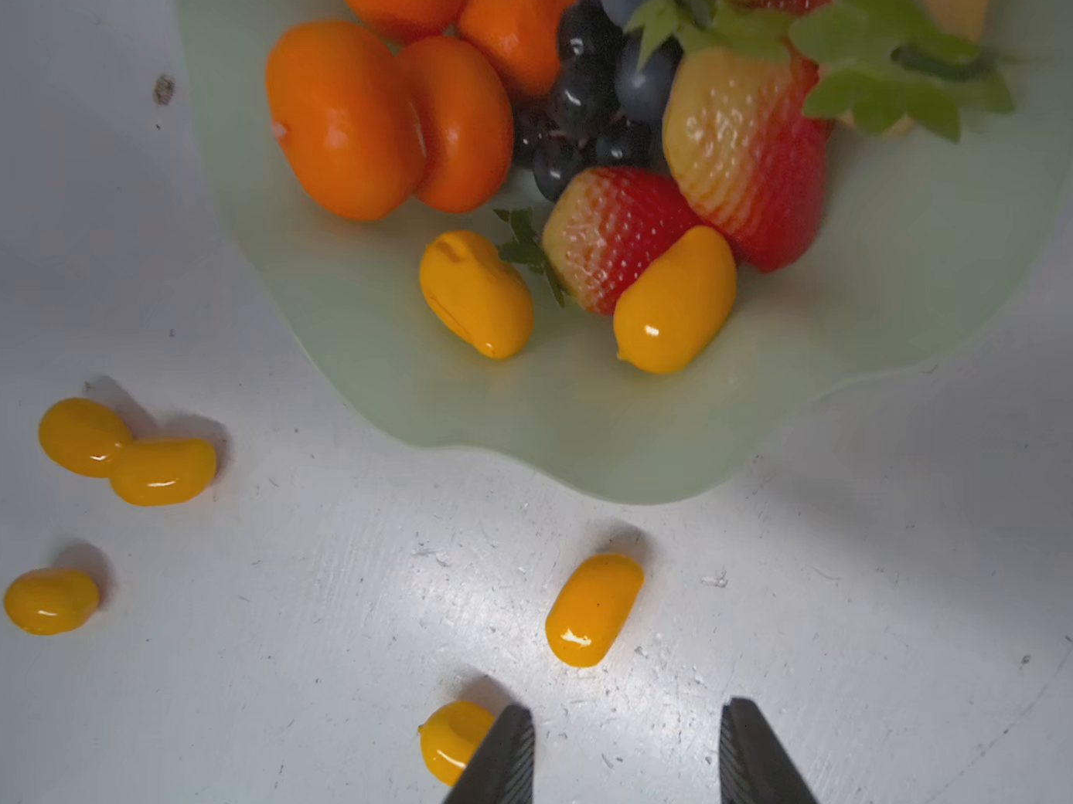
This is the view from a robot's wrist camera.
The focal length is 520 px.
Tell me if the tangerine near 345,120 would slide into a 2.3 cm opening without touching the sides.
Nope
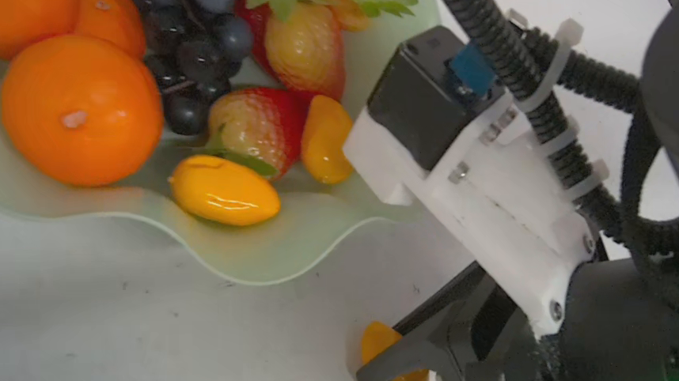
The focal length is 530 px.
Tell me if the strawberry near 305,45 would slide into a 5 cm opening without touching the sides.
Yep
